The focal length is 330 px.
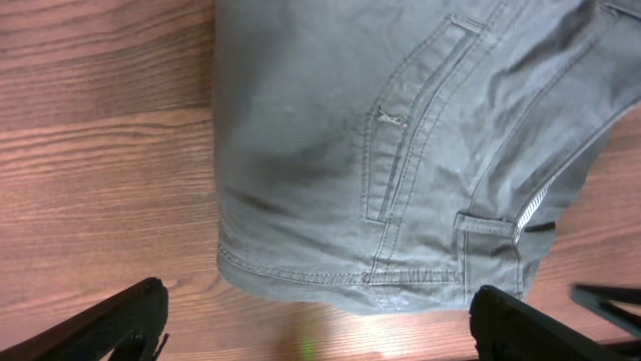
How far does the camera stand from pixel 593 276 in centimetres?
33.4

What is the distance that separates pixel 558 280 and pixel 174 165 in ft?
1.268

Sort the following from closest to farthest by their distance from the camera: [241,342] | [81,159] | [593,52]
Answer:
1. [593,52]
2. [81,159]
3. [241,342]

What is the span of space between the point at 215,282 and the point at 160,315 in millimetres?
237

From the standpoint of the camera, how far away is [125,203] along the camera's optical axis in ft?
0.860

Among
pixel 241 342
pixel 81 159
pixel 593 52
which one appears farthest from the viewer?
pixel 241 342

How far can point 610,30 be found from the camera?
20.6cm

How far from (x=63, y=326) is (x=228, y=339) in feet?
1.120

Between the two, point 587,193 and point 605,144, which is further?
point 587,193

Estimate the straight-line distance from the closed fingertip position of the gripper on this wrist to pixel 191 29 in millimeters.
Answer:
179

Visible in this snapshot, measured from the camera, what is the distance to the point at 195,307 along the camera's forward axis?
0.334m

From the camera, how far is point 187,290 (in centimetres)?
32.0

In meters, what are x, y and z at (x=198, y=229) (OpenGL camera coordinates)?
(-0.106, -0.041, -0.280)

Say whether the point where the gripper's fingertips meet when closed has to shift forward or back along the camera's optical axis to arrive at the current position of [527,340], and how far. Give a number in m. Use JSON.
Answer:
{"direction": "back", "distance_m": 0.024}

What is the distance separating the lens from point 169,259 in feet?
0.974

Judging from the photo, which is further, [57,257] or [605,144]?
[57,257]

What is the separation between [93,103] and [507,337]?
0.260 m

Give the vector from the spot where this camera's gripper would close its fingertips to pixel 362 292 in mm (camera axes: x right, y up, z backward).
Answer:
(30, -47, -142)

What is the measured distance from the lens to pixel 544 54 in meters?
0.211

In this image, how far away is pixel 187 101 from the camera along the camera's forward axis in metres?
0.220

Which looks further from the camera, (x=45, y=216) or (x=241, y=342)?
(x=241, y=342)

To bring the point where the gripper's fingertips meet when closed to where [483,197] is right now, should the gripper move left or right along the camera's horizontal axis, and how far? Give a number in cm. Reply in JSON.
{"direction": "right", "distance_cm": 12.6}

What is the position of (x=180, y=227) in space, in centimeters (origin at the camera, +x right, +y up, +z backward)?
(-12.1, -3.9, -27.7)

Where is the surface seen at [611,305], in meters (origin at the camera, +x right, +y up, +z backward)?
(0.195, -0.083, -0.217)

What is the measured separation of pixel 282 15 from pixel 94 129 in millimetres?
155

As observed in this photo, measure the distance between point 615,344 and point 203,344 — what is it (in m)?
0.501

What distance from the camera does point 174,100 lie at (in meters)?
0.219
